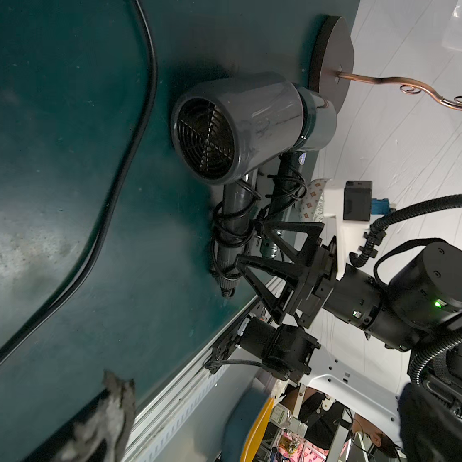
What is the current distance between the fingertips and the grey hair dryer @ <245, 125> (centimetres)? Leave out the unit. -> 17.7
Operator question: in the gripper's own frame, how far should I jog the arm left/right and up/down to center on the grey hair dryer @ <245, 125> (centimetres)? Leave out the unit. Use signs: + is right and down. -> (-1.4, -6.5)
